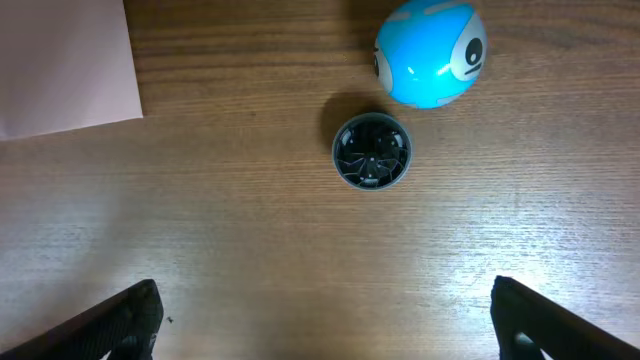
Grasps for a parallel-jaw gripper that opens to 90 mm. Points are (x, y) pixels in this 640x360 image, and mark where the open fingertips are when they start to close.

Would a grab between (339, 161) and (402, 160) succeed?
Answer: No

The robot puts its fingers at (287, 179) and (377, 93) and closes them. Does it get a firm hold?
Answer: No

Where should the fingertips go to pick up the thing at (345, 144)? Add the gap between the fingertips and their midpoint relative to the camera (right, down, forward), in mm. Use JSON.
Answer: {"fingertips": [[319, 159], [422, 136]], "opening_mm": 74, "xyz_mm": [38, -22, 230]}

